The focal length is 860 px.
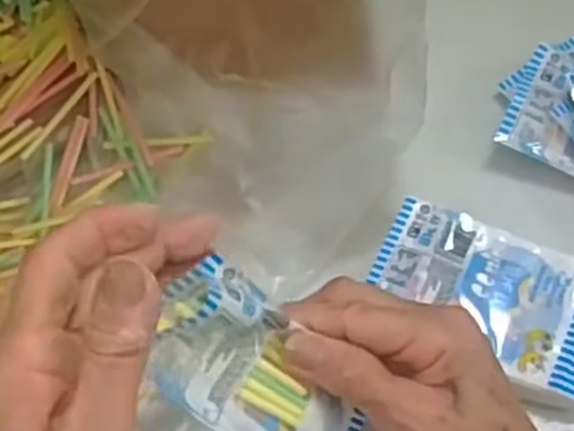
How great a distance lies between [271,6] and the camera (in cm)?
37.3

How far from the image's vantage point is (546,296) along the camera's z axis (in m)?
0.407

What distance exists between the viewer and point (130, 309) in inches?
10.66

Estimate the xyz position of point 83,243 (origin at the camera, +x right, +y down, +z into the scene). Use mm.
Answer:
(-69, 9, 304)

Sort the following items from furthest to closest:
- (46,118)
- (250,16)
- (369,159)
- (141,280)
(46,118) > (369,159) > (250,16) > (141,280)

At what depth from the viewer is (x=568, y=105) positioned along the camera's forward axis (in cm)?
44.2

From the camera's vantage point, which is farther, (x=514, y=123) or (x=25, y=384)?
(x=514, y=123)

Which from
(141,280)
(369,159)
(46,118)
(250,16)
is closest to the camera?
(141,280)

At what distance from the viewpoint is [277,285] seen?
0.449 metres

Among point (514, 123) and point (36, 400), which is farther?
point (514, 123)

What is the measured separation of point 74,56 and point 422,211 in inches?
8.44

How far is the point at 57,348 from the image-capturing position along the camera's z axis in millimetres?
286

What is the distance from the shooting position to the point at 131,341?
0.272 meters

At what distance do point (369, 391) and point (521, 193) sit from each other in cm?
18.2

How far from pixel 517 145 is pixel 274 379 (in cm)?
19.7

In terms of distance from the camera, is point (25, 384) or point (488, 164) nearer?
point (25, 384)

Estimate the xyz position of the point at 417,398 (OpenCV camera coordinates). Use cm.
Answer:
(4.9, 6.8, 32.3)

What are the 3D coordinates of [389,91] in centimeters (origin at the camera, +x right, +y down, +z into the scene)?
(4.9, -5.9, 40.8)

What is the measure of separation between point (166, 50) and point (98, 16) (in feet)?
0.120

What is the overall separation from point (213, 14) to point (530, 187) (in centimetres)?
19.1

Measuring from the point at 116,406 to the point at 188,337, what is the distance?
0.050 metres

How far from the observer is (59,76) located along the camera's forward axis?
1.631ft

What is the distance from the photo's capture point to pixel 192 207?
0.453 metres
